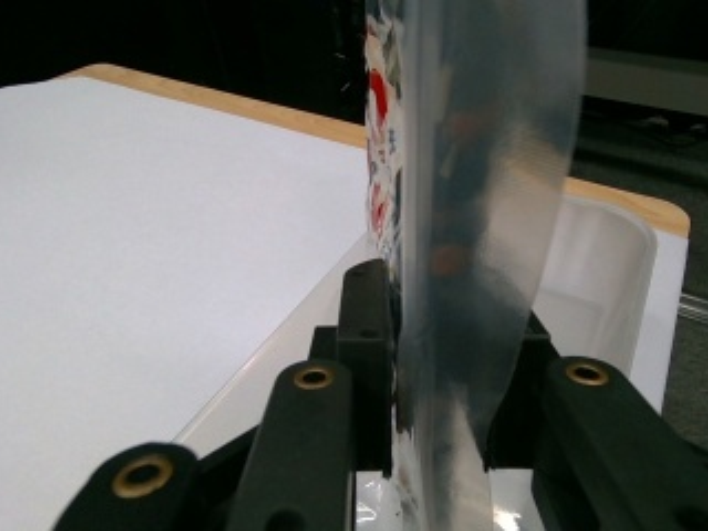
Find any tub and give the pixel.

column 605, row 259

